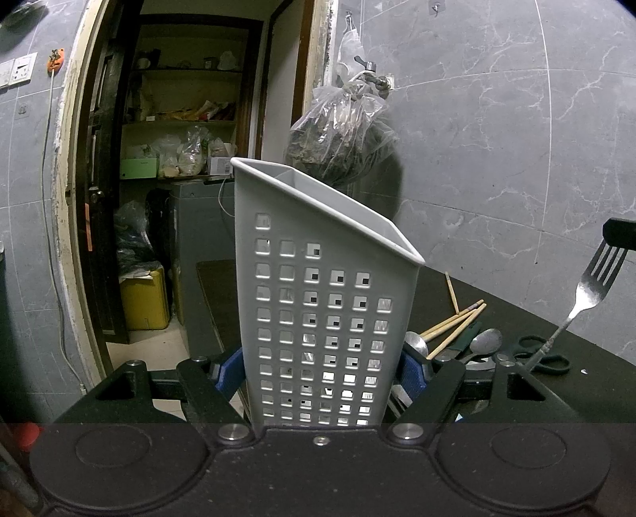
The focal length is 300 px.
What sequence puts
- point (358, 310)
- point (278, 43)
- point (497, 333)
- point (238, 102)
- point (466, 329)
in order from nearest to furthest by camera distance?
1. point (358, 310)
2. point (497, 333)
3. point (466, 329)
4. point (278, 43)
5. point (238, 102)

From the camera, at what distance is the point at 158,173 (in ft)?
5.197

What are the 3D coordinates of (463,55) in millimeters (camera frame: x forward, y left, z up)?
(455, -302, 472)

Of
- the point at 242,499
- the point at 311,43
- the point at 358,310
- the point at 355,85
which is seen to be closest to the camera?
the point at 242,499

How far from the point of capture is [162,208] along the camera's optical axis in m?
1.503

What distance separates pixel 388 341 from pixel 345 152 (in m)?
0.515

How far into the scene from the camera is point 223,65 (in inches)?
61.51

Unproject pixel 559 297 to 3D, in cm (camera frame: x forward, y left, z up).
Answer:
(37.6, -39.1, -3.6)

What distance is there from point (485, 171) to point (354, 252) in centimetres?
52.4

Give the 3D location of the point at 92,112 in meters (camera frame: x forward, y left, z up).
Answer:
(0.955, 1.130, 0.800)

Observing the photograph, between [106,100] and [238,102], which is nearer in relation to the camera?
[106,100]

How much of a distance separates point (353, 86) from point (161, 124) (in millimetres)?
1596

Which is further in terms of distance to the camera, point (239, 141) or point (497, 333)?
point (239, 141)

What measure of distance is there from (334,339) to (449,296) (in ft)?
1.369

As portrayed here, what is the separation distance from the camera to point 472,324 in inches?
14.31

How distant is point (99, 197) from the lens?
1.104m

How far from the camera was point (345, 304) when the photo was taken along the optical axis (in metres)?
0.107

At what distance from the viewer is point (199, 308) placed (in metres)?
1.167

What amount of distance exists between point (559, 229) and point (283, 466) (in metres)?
0.519

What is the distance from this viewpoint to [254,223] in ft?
0.329

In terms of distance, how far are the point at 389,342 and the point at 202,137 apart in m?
2.029

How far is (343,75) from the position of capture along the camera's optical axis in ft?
2.271

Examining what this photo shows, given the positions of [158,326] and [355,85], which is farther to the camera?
[158,326]
